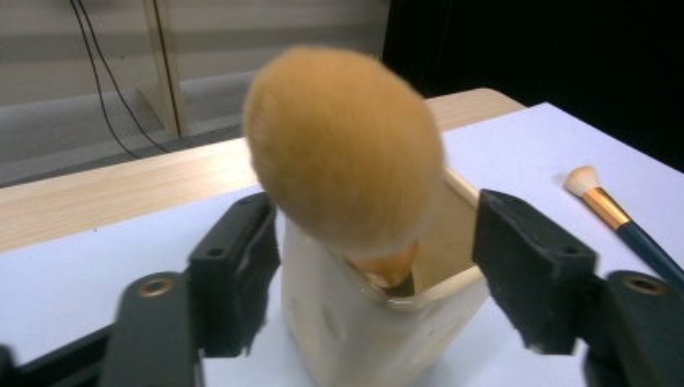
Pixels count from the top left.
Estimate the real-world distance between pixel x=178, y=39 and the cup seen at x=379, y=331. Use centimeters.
134.9
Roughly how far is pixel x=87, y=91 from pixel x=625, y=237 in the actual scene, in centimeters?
136.3
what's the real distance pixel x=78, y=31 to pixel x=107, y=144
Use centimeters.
40.6
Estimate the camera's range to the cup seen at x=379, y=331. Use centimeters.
12.0
